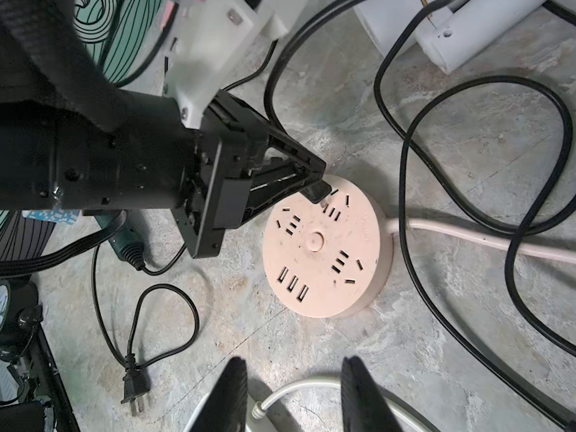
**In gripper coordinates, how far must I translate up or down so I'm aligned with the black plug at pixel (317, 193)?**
Move the gripper 3.1 centimeters down.

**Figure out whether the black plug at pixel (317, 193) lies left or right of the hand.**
The answer is right.

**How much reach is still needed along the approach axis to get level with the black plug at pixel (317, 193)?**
Approximately 17.0 centimeters.

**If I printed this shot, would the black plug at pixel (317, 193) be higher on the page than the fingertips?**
Yes.

